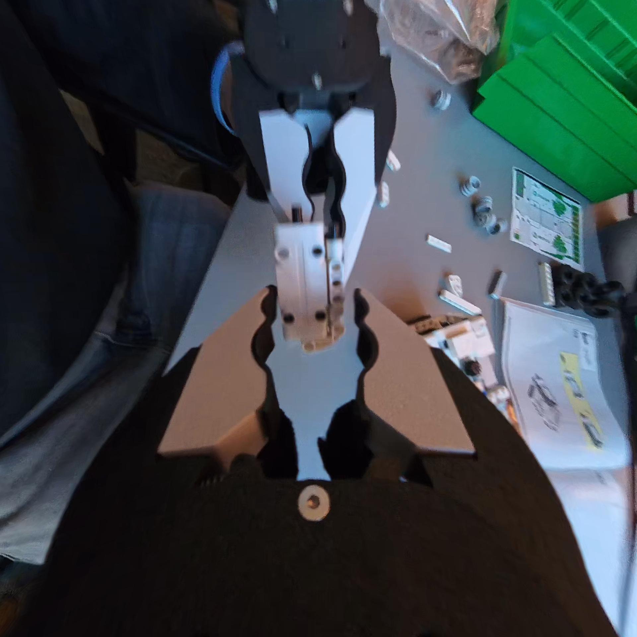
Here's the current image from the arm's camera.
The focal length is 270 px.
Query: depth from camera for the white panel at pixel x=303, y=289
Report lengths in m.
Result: roughly 0.133 m
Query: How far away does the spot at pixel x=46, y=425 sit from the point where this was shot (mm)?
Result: roughly 263 mm
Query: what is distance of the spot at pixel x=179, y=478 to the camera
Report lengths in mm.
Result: roughly 57 mm
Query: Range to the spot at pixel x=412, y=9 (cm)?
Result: roughly 33.5 cm
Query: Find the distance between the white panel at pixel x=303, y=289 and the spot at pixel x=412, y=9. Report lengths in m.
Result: roughly 0.443 m
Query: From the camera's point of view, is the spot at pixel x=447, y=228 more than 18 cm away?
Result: yep
